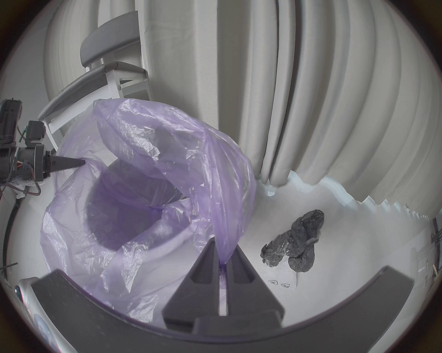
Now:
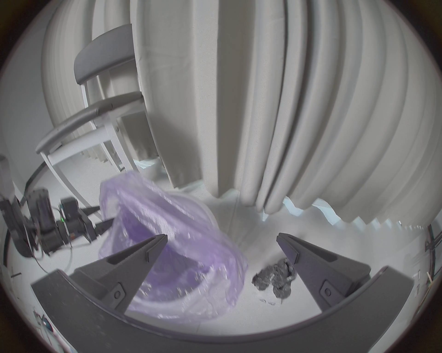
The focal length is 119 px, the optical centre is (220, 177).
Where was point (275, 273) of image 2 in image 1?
[290, 241]
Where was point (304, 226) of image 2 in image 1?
[314, 201]
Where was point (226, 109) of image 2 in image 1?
[227, 68]
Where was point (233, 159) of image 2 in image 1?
[235, 124]
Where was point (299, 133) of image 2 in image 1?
[300, 83]
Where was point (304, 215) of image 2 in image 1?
[312, 191]
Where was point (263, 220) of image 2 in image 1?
[270, 195]
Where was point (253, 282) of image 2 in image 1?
[262, 255]
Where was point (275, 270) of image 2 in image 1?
[290, 237]
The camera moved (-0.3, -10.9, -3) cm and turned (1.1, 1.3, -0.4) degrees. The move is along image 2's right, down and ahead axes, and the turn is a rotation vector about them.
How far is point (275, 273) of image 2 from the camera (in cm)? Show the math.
Same point in image 1: (290, 241)
Lens distortion: too large to triangulate
Depth by eye ~ 23.4 cm
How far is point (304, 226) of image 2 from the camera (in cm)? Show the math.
Same point in image 1: (314, 201)
Lens distortion: too large to triangulate
Depth by eye ~ 43.9 cm
